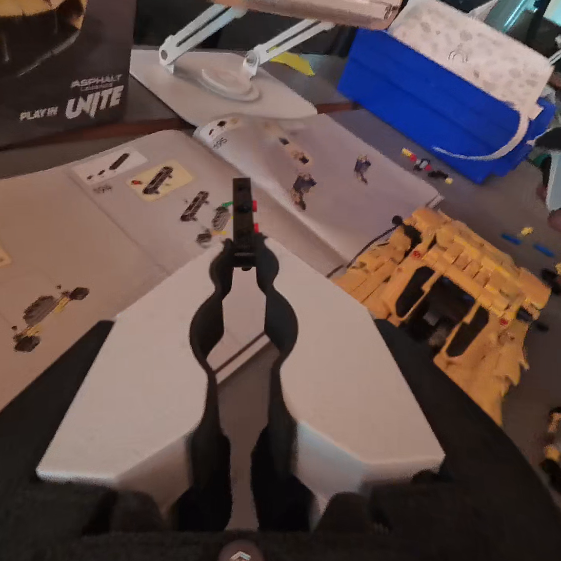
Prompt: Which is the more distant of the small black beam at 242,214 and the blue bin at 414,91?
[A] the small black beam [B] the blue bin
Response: [B] the blue bin

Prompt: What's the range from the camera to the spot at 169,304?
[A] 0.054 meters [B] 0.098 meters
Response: [B] 0.098 meters

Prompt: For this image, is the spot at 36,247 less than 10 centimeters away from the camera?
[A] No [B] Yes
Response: [A] No

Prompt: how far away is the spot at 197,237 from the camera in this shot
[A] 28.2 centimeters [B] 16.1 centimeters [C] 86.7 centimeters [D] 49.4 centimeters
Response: [A] 28.2 centimeters

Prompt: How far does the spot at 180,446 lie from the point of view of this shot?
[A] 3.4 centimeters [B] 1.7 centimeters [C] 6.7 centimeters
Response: [C] 6.7 centimeters

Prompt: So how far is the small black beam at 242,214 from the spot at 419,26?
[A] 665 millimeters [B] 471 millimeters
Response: [A] 665 millimeters

